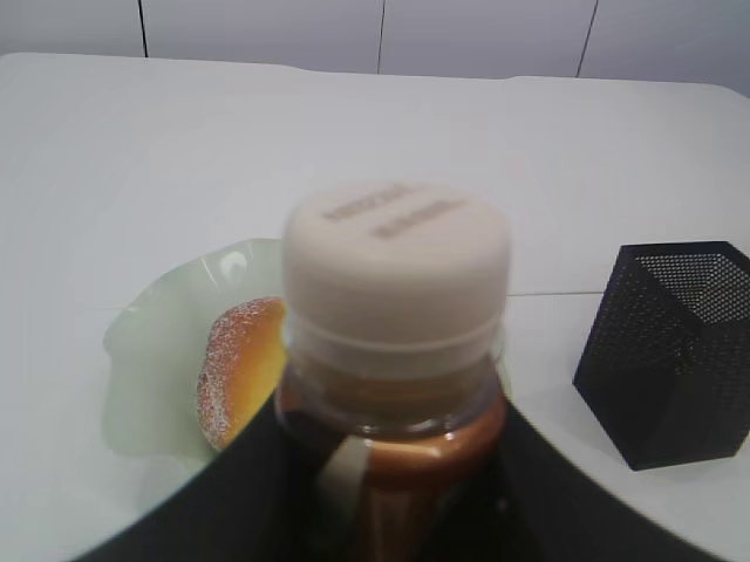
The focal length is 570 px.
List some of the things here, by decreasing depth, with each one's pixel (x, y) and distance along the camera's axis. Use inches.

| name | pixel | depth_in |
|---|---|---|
| light green plate | [156, 347] | 13.1 |
| black mesh pen holder | [663, 369] | 12.1 |
| brown bread bun | [244, 363] | 12.0 |

